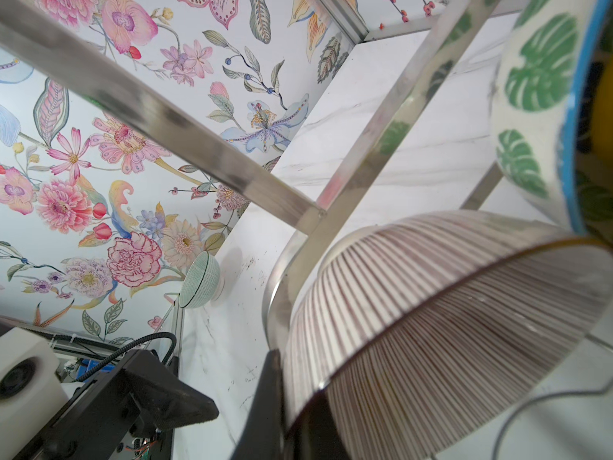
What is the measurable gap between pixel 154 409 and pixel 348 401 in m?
0.180

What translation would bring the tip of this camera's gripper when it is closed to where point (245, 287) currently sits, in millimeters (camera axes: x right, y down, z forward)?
(-103, 49, 363)

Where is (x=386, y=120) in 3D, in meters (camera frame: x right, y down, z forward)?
(0.032, -0.041, 0.105)

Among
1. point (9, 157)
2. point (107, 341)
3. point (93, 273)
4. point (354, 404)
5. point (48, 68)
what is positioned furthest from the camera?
point (107, 341)

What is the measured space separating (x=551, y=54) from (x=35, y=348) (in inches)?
9.70

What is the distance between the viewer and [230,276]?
52.3 cm

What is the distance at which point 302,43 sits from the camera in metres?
0.556

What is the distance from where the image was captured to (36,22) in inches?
2.18

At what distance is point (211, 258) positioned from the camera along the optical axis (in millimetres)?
504

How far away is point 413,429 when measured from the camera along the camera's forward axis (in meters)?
0.129

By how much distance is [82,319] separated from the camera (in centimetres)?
67.9

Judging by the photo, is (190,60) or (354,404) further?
(190,60)

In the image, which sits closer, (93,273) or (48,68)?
(48,68)

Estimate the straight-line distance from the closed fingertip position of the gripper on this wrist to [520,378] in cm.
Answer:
10.6

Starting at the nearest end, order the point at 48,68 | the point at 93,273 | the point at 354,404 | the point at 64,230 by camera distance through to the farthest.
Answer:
1. the point at 48,68
2. the point at 354,404
3. the point at 64,230
4. the point at 93,273

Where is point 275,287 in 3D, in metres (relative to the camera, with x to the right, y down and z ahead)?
(-0.015, 0.024, 0.119)

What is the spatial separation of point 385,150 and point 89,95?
3.93 inches

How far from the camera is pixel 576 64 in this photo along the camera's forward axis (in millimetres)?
64

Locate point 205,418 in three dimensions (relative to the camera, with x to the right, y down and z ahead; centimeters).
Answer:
(-7.6, 13.1, 19.2)

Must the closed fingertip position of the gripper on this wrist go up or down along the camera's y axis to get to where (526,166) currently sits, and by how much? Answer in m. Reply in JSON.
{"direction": "up", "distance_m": 0.065}

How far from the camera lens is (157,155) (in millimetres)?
559

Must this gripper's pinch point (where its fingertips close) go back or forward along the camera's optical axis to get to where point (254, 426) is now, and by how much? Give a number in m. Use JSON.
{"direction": "back", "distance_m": 0.034}

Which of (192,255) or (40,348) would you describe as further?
(192,255)

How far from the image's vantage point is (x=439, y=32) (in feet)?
0.339

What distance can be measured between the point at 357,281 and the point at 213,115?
59.8 centimetres

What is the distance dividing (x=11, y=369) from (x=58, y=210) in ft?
1.946

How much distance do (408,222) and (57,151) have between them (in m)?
0.701
